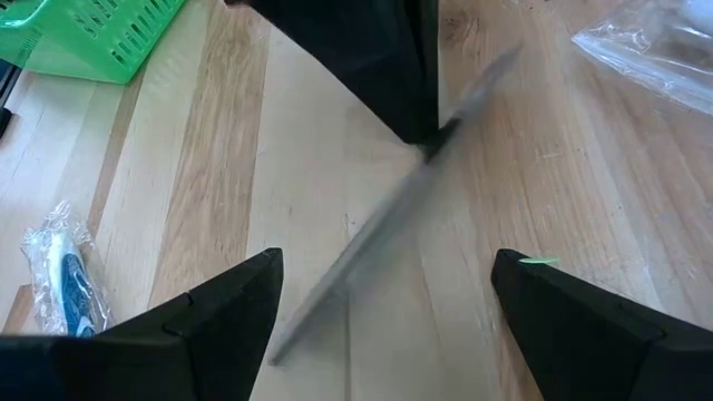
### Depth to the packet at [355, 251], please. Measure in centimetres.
Around 13.0 cm

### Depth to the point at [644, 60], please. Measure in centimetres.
Around 12.3 cm

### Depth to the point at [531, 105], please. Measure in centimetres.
Around 13.0 cm

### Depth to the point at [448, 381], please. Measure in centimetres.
Around 10.4 cm

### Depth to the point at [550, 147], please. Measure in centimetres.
Around 12.2 cm

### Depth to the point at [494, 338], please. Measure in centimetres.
Around 10.4 cm

